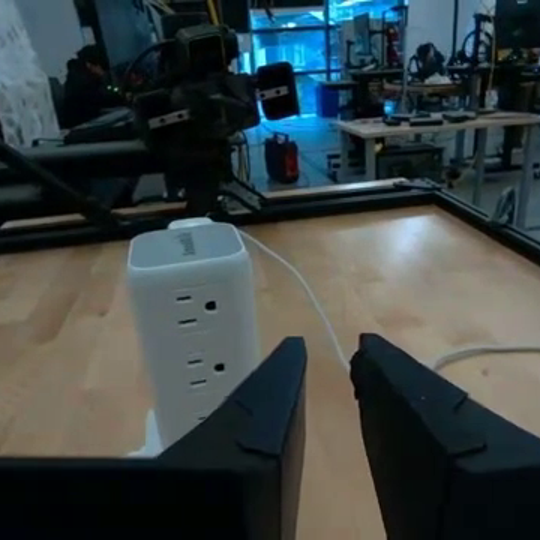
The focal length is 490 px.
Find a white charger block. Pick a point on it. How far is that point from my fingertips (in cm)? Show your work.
Where the fingertips would meet: pixel (327, 353), depth ≈ 10.9 cm
White charger block: pixel (189, 260), depth ≈ 23.6 cm
Ahead = object depth - fingertip depth = 23.6 - 10.9 = 12.7 cm
Right of the fingertips ≈ -5.4 cm
Down from the fingertips ≈ -2.4 cm
Straight-line distance = √(ahead² + right² + down²) = √(12.7² + (-5.4)² + (-2.4)²) = 14.0 cm
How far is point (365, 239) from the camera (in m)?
0.661
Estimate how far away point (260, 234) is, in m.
0.708
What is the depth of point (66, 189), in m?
0.697
